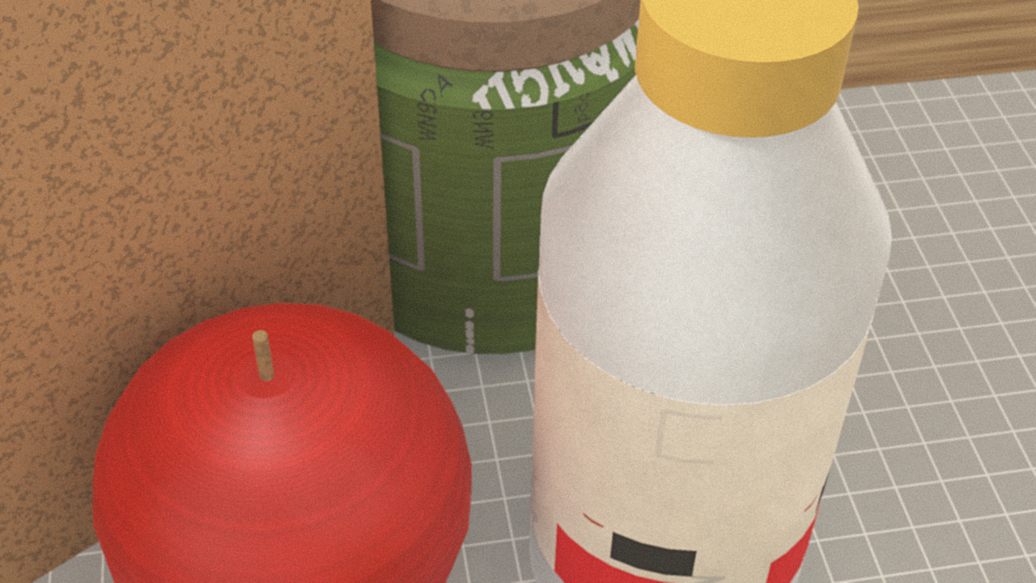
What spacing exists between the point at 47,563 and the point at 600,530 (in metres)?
0.117

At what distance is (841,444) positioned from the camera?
31.9 centimetres

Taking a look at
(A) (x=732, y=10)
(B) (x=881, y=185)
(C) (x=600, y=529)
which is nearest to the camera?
(A) (x=732, y=10)

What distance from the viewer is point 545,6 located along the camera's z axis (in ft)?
0.875

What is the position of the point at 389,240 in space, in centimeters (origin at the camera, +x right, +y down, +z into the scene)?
(-2.8, -1.1, 31.1)

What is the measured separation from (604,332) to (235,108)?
82 millimetres

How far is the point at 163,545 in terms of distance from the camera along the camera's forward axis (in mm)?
239

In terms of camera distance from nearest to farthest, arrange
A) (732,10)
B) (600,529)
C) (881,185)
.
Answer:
1. (732,10)
2. (600,529)
3. (881,185)

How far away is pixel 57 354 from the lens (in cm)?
26.0

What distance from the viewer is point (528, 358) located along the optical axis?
0.336 metres

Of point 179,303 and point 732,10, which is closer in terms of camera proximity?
point 732,10

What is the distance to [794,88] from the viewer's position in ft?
0.638

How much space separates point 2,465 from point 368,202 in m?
0.087

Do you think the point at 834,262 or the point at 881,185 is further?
the point at 881,185

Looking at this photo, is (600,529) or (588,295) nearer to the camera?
(588,295)

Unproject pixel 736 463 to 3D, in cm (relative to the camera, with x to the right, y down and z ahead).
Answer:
(3.5, 2.8, 23.2)

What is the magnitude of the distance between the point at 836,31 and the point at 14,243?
13.7cm

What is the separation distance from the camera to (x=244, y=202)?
10.65 inches

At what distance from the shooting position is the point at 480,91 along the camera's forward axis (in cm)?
27.6

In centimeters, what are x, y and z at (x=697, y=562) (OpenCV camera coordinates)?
(3.1, 4.8, 25.3)

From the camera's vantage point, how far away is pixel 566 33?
0.271m

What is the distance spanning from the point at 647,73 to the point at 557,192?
0.103 feet
